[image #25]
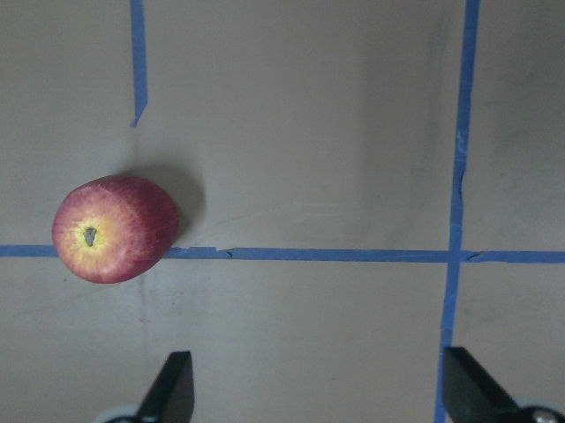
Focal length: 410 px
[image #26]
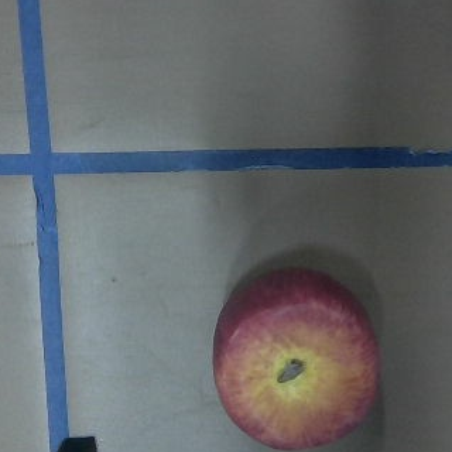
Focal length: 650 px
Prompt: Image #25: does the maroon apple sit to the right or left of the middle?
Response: Left

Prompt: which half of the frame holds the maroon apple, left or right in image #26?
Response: Right

